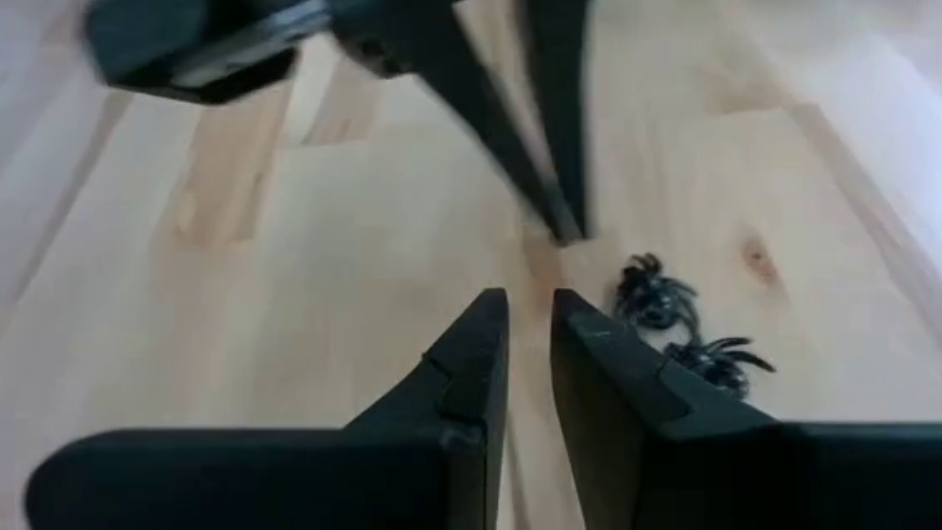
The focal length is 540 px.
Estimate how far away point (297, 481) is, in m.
0.034
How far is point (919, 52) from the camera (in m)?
0.216
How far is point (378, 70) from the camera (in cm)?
15.2
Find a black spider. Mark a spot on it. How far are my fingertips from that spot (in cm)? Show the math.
Where the fingertips would meet: pixel (537, 319), depth ~ 10.9 cm
Black spider: pixel (654, 297), depth ~ 16.0 cm
Forward = object depth - fingertip depth = 16.0 - 10.9 = 5.1 cm
Right of the fingertips ~ 4.0 cm
Down from the fingertips ~ 0.2 cm
Straight-line distance = sqrt(forward**2 + right**2 + down**2) = sqrt(5.1**2 + 4.0**2 + 0.2**2) = 6.5 cm
